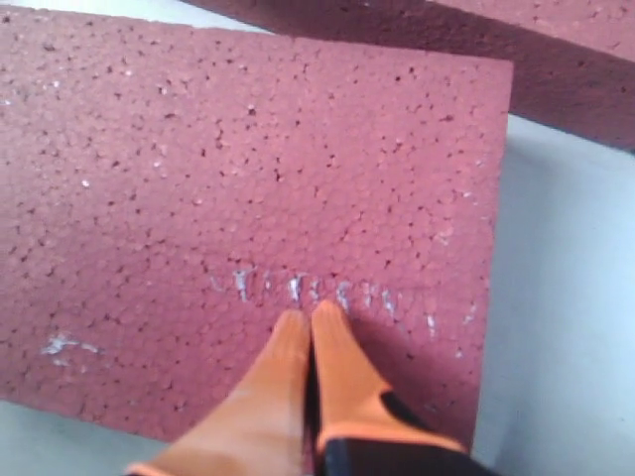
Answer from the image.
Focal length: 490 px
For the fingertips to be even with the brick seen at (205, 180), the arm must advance 26 millimeters.
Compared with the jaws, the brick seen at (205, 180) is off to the left.
